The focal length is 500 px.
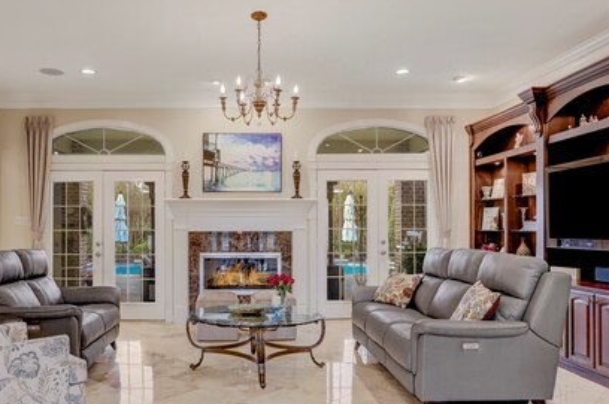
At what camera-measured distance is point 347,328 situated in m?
6.00

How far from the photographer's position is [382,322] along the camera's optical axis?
3.98m

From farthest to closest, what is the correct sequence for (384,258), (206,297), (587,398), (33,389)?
(384,258)
(206,297)
(587,398)
(33,389)

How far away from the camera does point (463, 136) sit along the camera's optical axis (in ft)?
22.3

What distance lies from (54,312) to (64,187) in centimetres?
340

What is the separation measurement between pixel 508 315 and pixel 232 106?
4369 millimetres

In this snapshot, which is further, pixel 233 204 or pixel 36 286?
pixel 233 204

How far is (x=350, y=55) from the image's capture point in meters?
5.17

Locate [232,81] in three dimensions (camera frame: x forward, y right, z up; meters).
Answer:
(5.87, -0.87, 1.42)

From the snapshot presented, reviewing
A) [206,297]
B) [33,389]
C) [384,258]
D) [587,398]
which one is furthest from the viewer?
[384,258]

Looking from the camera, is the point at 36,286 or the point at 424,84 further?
the point at 424,84

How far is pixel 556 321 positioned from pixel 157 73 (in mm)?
4532

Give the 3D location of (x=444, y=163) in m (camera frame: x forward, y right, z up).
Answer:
(6.64, 1.77, 0.49)

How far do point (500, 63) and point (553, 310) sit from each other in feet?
10.4

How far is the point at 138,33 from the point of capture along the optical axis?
4414 millimetres

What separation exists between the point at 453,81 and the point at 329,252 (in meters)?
2.58

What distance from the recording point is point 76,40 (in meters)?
4.51

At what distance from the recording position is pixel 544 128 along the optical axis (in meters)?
5.17

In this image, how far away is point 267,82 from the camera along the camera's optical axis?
19.5 feet

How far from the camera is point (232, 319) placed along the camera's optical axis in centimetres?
397

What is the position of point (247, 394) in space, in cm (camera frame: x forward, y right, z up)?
(355, -43, -142)

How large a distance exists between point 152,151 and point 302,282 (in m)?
2.65

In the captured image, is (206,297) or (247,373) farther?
(206,297)
